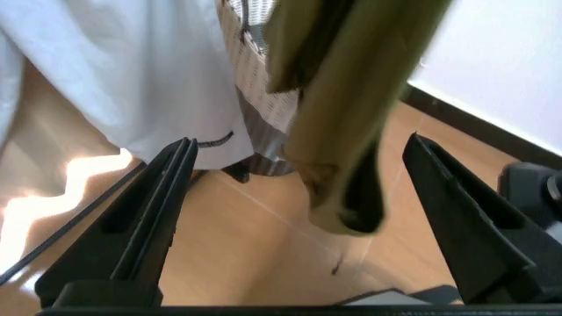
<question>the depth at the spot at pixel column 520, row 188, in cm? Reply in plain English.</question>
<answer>The camera sees the spot at pixel column 520, row 188 at a depth of 39.7cm.</answer>
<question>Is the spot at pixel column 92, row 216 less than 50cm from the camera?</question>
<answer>No</answer>
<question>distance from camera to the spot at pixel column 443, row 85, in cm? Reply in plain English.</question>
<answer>The spot at pixel column 443, row 85 sits 117.4cm from the camera.</answer>
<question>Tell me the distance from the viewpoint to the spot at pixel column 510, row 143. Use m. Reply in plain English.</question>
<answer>The depth of the spot at pixel column 510, row 143 is 1.171m.</answer>
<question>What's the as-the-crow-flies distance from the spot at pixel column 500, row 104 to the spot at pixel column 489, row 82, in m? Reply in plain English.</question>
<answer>The spot at pixel column 500, row 104 and the spot at pixel column 489, row 82 sit about 0.105m from each other.</answer>
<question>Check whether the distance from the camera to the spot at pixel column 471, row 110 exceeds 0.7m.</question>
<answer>Yes</answer>
